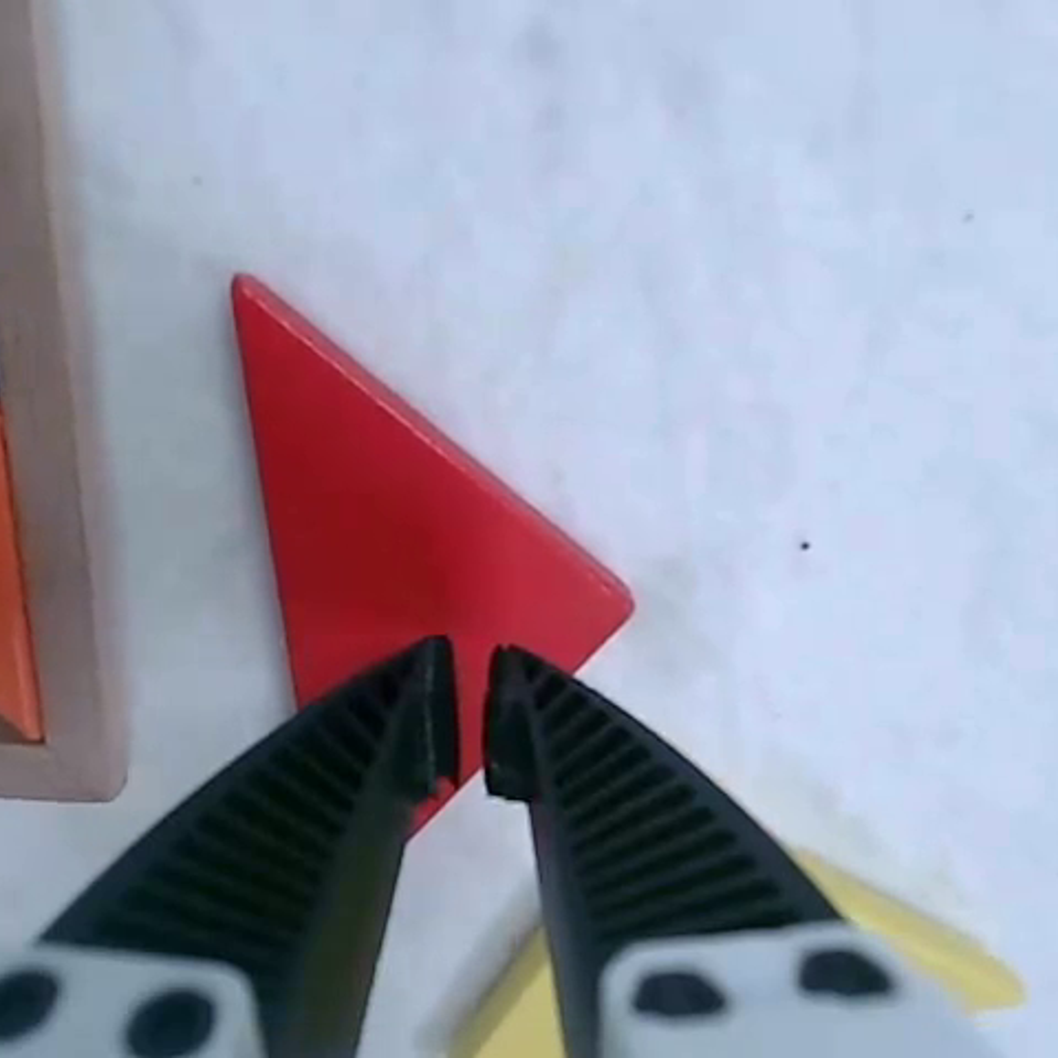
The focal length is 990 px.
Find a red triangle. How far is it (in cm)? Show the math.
Pixel: (400, 541)
Edges: (285, 626), (442, 436)
Size in pixels = √((442 − 285)² + (626 − 436)²) = 246 px
True size ≈ 3.5 cm
Depth = focal length × true size ÷ size in pixels = 990 × 3.5 ÷ 246 = 14.1 cm
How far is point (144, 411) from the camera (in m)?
0.138
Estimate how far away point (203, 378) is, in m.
0.136
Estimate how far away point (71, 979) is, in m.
0.074
